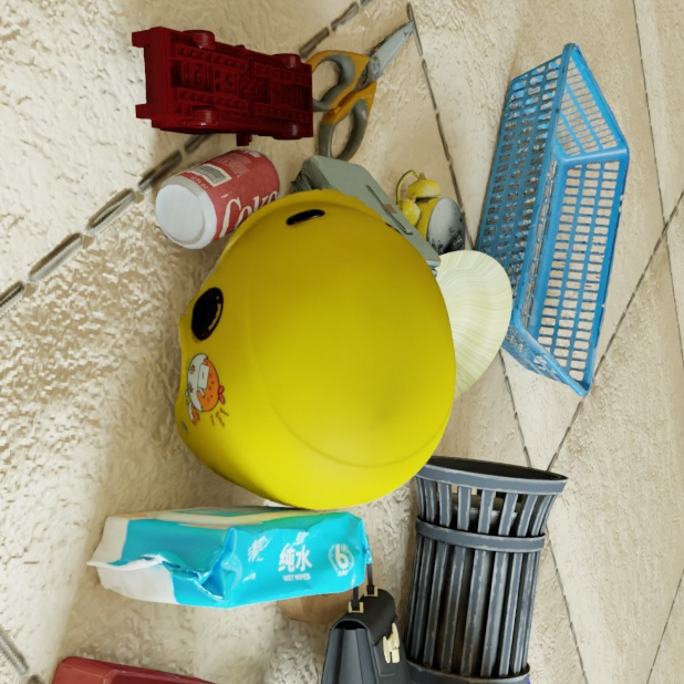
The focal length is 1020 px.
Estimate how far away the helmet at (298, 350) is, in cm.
73.4
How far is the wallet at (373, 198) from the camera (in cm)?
87.4
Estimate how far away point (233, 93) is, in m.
0.703
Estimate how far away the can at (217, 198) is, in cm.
75.0
